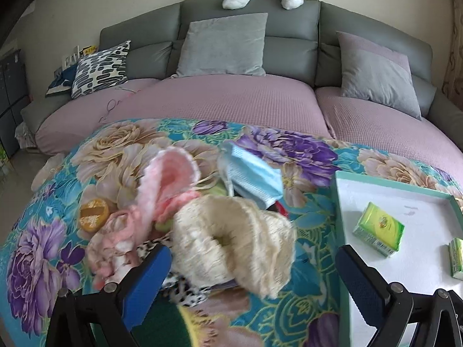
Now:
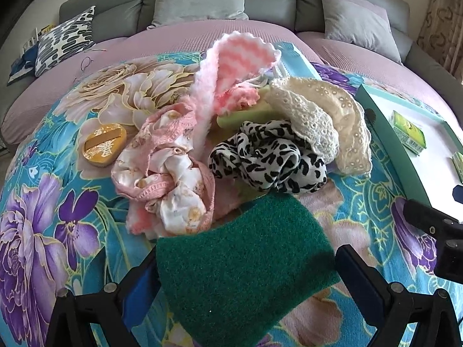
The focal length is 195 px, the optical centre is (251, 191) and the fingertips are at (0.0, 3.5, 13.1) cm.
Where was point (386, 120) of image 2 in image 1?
[353, 218]
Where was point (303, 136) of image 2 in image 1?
[178, 269]
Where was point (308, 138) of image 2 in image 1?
[181, 271]
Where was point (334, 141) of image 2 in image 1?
[213, 274]
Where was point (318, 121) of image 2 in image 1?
[190, 261]
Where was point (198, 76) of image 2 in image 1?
[140, 190]
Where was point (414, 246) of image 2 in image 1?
out of view
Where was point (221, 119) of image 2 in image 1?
[158, 225]
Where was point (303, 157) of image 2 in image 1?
[180, 281]
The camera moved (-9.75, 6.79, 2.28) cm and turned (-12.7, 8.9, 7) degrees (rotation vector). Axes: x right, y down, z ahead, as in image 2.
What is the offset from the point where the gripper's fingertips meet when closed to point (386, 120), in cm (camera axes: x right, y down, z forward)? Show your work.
Match in image 1: (353, 218)
Lens distortion: too large to triangulate
Depth by eye ≈ 18.7 cm
Right of the camera ≈ 16.7 cm
Down from the camera ≈ -8.7 cm
From the fingertips = (right, down, depth) - fingertips = (16.7, -8.7, 18.7) - (0.0, 3.5, 13.1) = (16.7, -12.2, 5.6) cm
Between the fingers? no
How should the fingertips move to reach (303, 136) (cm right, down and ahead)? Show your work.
Match in image 1: (178, 269)
Lens distortion: significant, but it mostly cancels in the depth
With the camera's turn undone = (178, 269) rotated by (12.7, -8.9, -7) degrees = (155, 236)
Parallax in x = 155 - 303 = -148 px
Pixels from centre = 155 - 251 = -96 px
Depth = (focal length · move right - pixels from centre · move ahead) / parallax = (195 · (-9.75) - (-96) · 2.28) / (-148) = (-1901.25 - (-218.88)) / (-148) = -1682.37 / (-148) = 11.4 cm
Right of the camera ≈ 3.2 cm
Down from the camera ≈ -3.4 cm
From the fingertips = (right, down, depth) - fingertips = (3.2, -3.4, 11.4) - (0.0, 3.5, 13.1) = (3.2, -6.9, -1.7) cm
Between the fingers? no
